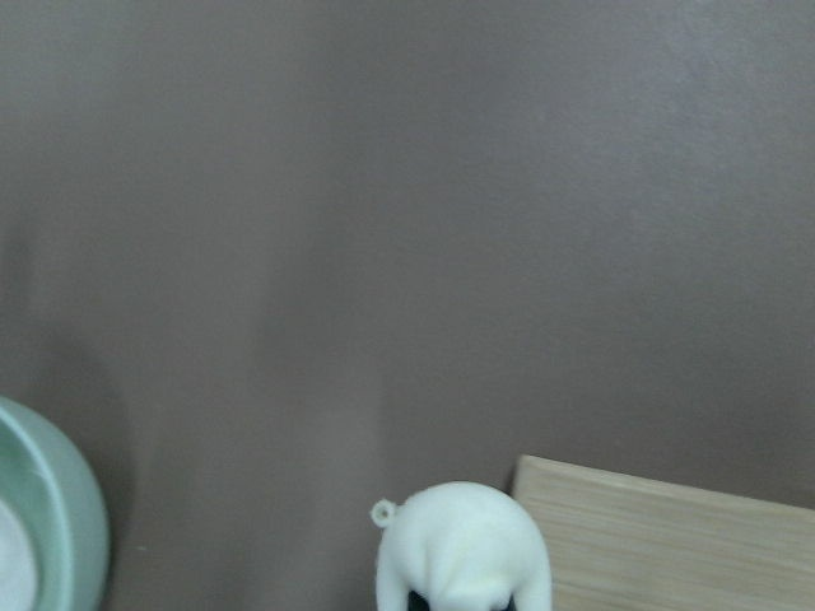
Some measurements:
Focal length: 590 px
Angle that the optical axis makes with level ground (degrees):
77
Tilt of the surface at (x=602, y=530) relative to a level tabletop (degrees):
7
